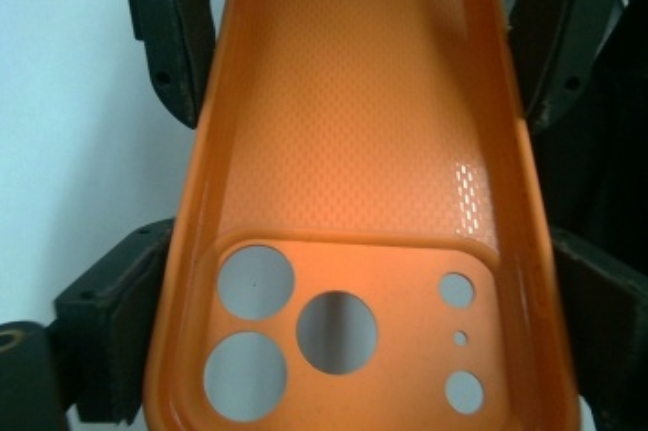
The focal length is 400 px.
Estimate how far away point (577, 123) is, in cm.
30.7
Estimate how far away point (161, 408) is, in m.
0.064
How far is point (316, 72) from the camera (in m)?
0.099
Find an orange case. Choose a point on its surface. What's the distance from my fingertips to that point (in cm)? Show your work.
Where the fingertips would meet: at (344, 240), depth ≈ 11.4 cm
Orange case: at (362, 172), depth ≈ 8.8 cm
Forward = object depth − fingertip depth = 8.8 − 11.4 = -2.6 cm
Right of the fingertips ≈ 0.2 cm
Down from the fingertips ≈ -1.7 cm
Distance = √(forward² + right² + down²) = √((-2.6)² + 0.2² + (-1.7)²) = 3.1 cm
